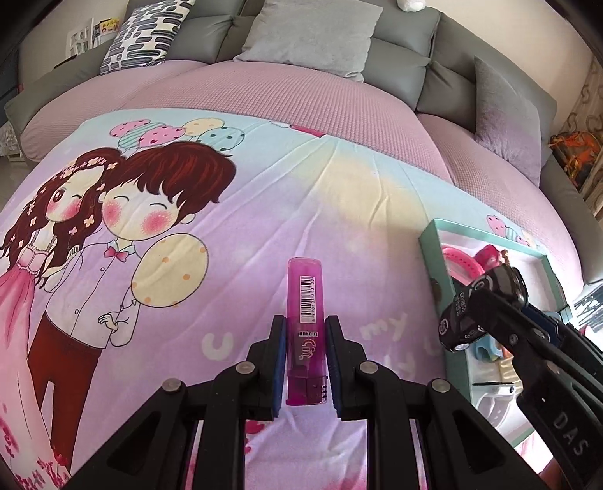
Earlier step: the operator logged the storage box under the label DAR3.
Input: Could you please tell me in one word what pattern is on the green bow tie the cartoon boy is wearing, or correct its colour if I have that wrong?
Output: Pink
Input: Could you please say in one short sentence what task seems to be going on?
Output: A gripper seems to be picking up or placing a small object near a box of assorted items.
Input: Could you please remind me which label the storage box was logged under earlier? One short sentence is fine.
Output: The storage box was logged under the label DAR3.
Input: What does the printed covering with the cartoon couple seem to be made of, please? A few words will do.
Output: Soft, thin fabric
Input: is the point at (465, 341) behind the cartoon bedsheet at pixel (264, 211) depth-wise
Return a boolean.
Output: false
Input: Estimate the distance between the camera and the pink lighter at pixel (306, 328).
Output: 11.3 cm
